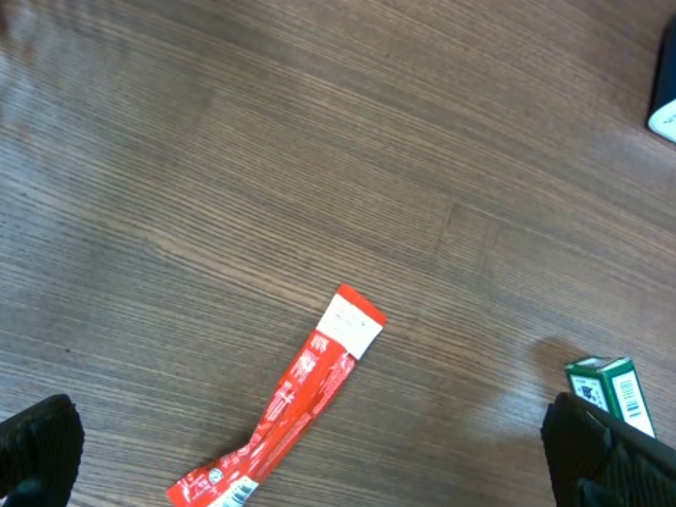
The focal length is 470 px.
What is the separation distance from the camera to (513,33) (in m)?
0.341

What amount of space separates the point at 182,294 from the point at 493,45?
0.888 ft

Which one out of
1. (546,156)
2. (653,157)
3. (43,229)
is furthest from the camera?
(653,157)

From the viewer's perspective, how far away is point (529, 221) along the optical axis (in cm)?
32.6

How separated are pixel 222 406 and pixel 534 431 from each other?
0.659 ft

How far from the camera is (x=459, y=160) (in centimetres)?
31.4

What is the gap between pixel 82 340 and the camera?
0.761 feet

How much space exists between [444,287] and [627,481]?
228 millimetres

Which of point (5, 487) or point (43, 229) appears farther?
point (43, 229)

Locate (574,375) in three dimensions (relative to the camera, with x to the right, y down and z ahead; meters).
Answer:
(0.155, 0.080, 0.315)

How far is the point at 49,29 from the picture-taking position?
0.800 feet

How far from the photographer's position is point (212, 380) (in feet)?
0.818

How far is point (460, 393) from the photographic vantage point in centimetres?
29.4

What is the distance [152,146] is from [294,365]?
0.477ft

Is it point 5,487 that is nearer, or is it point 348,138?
point 5,487

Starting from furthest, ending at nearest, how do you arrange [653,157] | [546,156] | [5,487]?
[653,157]
[546,156]
[5,487]

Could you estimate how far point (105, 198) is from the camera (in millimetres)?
243

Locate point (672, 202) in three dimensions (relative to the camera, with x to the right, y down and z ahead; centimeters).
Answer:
(25.6, -3.9, 36.9)

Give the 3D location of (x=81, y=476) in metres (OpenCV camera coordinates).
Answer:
(-0.128, 0.111, 0.225)

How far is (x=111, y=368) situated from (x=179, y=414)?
0.043m

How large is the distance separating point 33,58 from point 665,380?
45.7 centimetres

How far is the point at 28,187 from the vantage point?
0.232 metres

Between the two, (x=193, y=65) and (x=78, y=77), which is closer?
(x=78, y=77)
